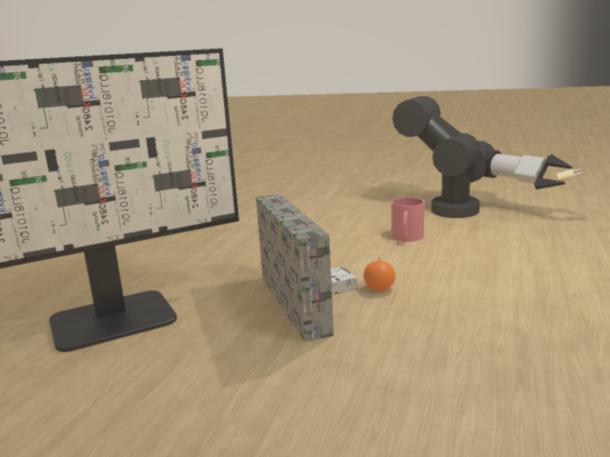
> How much distance separates the camera from point (25, 93)? Measure in cm. Tell me briefly.
Its depth is about 93.7 centimetres.
> Which is farther from the spot the photo was taken from, the mug at (407, 219) or point (220, 70)? Tell me briefly.
The mug at (407, 219) is further.
> How far away from the viewer does the monitor at (111, 170) sit? Measure in cm. Tell me briefly.
The camera is 103.2 centimetres from the monitor at (111, 170).
> is point (477, 148) nearer to camera compared to the box at (296, 266)
nope
> Judging from the image, how far is the monitor at (111, 170) from point (54, 346)? Measure in cm. Tell me briefly.
Around 32.7 centimetres, point to point.
> Less than 70 centimetres from the camera: is that where point (50, 184) is?
nope
> Depth of point (54, 346) from the viewer? Measure in cm. Tell me briefly.
The camera is 100.7 centimetres from point (54, 346).
